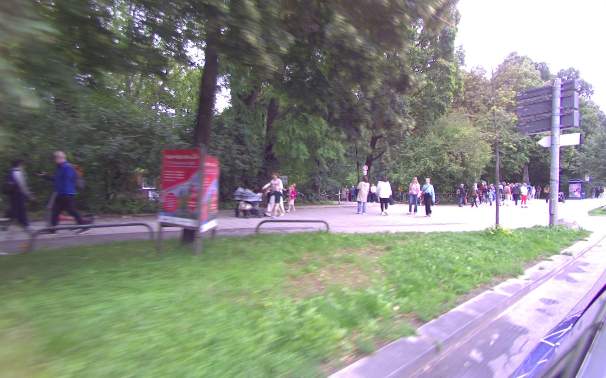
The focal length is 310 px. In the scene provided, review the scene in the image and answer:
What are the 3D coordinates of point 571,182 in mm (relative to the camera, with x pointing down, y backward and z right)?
(-365, -42780, 37181)

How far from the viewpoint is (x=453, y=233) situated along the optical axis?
8.12 meters

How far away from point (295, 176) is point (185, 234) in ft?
97.3

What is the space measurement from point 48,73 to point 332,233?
232 inches

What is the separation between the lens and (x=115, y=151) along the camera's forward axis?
10030mm

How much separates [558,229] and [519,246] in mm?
4436

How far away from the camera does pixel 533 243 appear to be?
717 centimetres

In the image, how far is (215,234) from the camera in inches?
266

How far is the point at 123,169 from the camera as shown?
397 inches

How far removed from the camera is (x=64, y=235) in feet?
22.0

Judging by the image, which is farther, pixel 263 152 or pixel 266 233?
pixel 263 152

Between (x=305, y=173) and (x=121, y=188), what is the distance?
9632 mm

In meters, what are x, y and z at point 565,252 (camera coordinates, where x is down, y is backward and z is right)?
(1.38, -6.73, 5.71)

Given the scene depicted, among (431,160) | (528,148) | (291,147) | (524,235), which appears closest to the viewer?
(524,235)

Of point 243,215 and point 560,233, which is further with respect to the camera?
point 243,215

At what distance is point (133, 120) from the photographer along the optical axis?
455 inches

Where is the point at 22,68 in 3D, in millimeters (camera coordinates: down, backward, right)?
(-959, -2665, -2352)

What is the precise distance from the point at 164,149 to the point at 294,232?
331 centimetres

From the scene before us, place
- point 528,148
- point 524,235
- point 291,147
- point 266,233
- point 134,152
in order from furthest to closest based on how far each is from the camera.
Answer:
1. point 528,148
2. point 291,147
3. point 134,152
4. point 524,235
5. point 266,233

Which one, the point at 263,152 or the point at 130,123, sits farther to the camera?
the point at 263,152

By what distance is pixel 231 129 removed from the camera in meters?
12.4

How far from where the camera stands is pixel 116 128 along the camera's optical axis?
417 inches

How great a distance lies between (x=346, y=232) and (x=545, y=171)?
4970 centimetres
